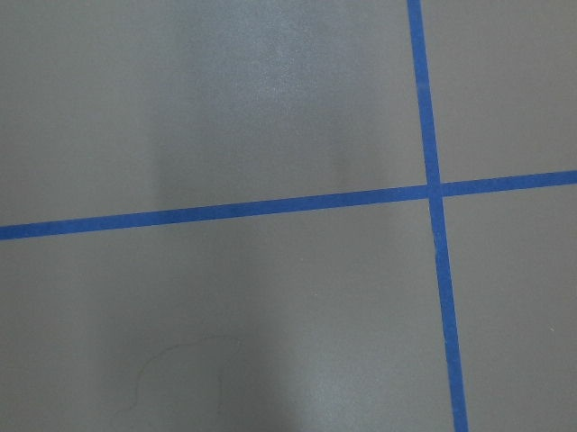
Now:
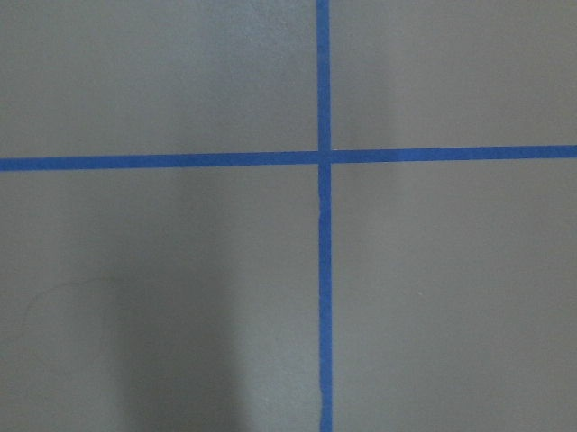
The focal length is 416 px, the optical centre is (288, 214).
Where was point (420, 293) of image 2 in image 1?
[553, 328]
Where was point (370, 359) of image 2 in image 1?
[507, 404]
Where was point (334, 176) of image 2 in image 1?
[446, 211]
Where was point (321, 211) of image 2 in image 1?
[437, 249]
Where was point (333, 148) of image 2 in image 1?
[442, 180]
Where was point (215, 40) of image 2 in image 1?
[309, 82]
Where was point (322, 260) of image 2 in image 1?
[444, 301]
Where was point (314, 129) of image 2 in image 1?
[421, 162]
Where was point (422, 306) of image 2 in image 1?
[557, 342]
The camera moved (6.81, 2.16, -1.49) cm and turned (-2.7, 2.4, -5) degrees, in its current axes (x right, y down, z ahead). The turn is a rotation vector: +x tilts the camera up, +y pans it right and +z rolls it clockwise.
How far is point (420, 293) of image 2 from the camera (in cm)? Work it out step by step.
Same point in image 1: (553, 328)
Lens distortion: small
With the camera's turn undone = (553, 328) rotated by (2.7, -2.4, 5) degrees = (516, 326)
Disparity in x = 516 - 420 = 96 px
Pixels from centre = 516 - 288 = 228 px
Depth = (focal length × move right - pixels from centre × move ahead) / disparity = (416 × 6.81 - 228 × (-1.49)) / 96 = (2832.96 - (-339.72)) / 96 = 3172.68 / 96 = 33.0 cm
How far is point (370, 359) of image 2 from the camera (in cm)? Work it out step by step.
Same point in image 1: (507, 404)
Lens distortion: small
With the camera's turn undone = (507, 404) rotated by (2.7, -2.4, 5) degrees = (465, 394)
Disparity in x = 465 - 370 = 95 px
Pixels from centre = 465 - 288 = 177 px
Depth = (focal length × move right - pixels from centre × move ahead) / disparity = (416 × 6.81 - 177 × (-1.49)) / 95 = (2832.96 - (-263.73)) / 95 = 3096.69 / 95 = 32.6 cm
